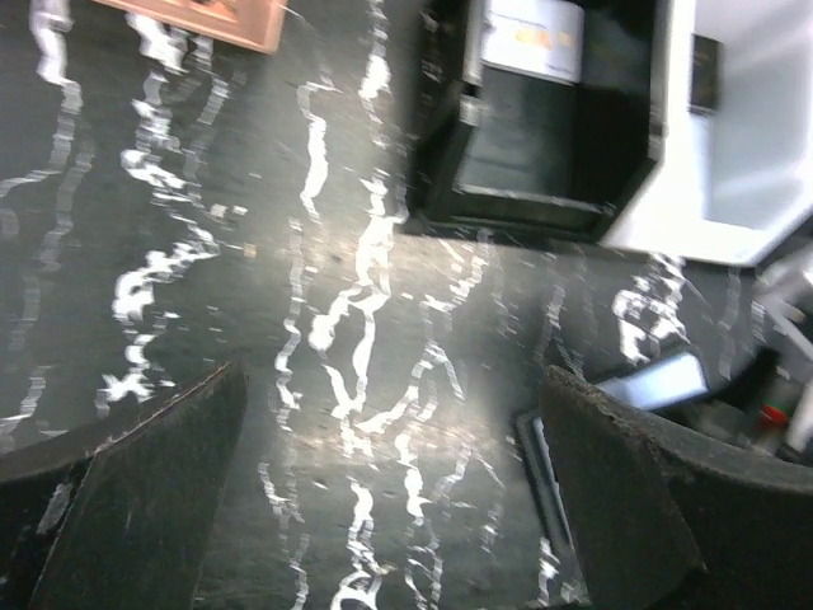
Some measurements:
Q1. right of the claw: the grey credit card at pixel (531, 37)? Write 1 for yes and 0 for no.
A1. 1

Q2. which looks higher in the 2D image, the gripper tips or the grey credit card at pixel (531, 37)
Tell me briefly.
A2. In the 2D image, the grey credit card at pixel (531, 37) appears higher than the gripper tips.

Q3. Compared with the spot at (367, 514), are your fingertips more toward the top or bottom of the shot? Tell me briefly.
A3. The fingertips are nearer the top of the shot than the spot at (367, 514).

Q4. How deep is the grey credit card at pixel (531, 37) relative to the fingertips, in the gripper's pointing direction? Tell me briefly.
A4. 26.8 cm from the fingertips.

